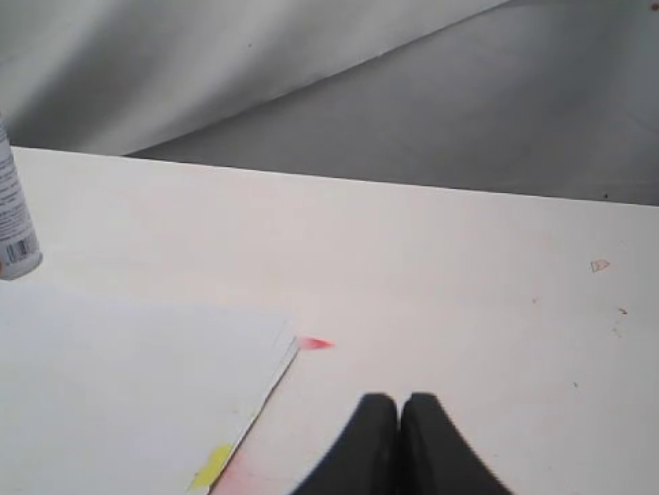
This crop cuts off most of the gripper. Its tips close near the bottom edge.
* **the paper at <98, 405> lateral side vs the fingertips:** left
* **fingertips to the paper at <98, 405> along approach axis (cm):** 25
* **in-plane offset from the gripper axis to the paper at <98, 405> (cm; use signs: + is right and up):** (-17, -13)
